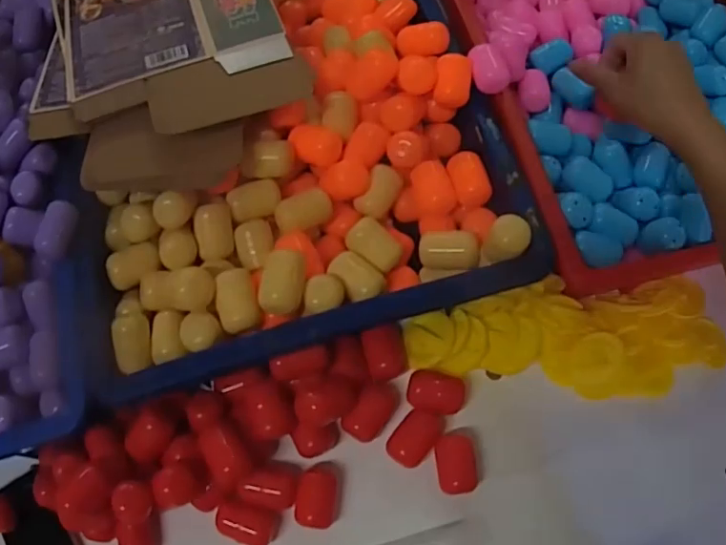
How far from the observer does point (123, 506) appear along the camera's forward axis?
37.9 cm

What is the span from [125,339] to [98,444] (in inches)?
3.26

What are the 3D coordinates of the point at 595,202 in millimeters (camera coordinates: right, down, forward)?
(195, -63, 470)

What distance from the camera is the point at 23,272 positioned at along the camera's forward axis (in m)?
0.436

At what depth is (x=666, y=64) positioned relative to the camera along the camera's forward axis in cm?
34.5

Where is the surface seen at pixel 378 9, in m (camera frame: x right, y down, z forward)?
(0.004, -0.254, 0.529)

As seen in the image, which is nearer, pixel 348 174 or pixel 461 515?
pixel 461 515

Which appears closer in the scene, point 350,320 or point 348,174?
point 350,320

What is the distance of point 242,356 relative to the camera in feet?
1.341

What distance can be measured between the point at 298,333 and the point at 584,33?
0.411 m

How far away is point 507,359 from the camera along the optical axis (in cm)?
45.9

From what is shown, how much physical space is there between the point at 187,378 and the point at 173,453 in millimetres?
62

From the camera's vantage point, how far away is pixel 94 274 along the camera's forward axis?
1.470 ft

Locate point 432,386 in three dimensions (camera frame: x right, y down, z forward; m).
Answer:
(0.053, 0.088, 0.448)

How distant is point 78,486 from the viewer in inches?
14.66

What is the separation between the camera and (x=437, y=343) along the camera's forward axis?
464mm

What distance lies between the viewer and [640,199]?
0.458 m

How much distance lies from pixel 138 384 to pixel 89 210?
0.154 metres

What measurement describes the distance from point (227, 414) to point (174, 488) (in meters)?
0.073

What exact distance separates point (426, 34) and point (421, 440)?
0.355 metres
